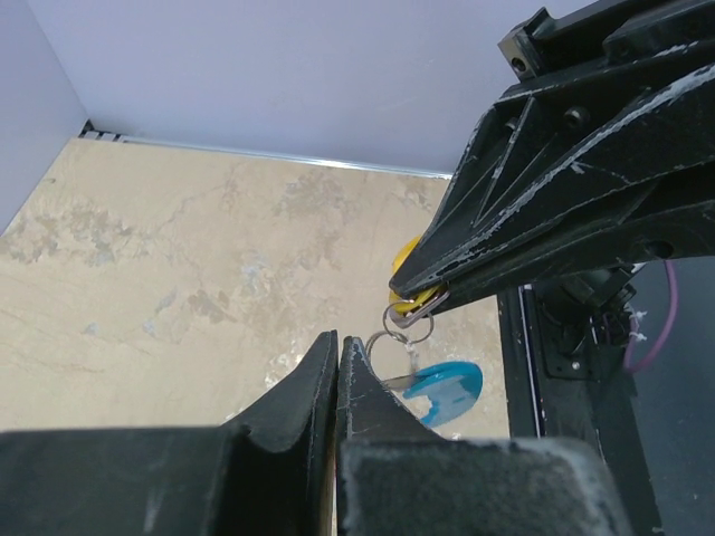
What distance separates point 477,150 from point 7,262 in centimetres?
67.2

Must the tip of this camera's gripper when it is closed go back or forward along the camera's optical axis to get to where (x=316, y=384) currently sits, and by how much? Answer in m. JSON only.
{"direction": "back", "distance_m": 0.051}

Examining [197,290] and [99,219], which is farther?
[99,219]

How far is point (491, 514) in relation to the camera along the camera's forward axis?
0.098ft

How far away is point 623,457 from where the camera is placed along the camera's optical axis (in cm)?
49.2

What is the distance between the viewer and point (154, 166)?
2.304ft

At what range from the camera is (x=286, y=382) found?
9.9cm

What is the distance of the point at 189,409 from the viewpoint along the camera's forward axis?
0.49 m

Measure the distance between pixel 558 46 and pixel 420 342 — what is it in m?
0.45

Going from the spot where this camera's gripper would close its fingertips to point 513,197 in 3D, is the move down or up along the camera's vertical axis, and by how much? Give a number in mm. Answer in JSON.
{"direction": "up", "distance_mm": 48}

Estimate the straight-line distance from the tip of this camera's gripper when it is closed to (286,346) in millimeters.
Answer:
413

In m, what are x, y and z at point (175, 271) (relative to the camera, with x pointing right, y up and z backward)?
(-0.258, 0.000, -0.594)

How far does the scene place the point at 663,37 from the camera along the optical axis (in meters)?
0.10

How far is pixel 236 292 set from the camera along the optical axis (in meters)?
0.58

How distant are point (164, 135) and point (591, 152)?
82.2 centimetres

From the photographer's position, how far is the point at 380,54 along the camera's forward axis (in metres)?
0.62

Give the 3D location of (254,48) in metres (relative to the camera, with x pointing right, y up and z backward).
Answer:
(-0.163, 0.329, -0.637)

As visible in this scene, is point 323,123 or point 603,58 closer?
point 603,58

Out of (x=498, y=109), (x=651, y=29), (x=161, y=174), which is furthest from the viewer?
(x=161, y=174)

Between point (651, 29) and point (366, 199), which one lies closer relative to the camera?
point (651, 29)

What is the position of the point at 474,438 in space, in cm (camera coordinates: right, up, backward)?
(12.5, -19.0, -49.4)

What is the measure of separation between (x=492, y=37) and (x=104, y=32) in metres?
0.56

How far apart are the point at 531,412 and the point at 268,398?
0.51 metres

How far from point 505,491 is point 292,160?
75.3 centimetres

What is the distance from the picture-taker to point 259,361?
532 mm

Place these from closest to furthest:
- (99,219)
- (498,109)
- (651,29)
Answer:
1. (651,29)
2. (498,109)
3. (99,219)

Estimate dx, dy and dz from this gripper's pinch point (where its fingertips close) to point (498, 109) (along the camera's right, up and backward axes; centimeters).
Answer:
(5.8, 8.4, -1.2)
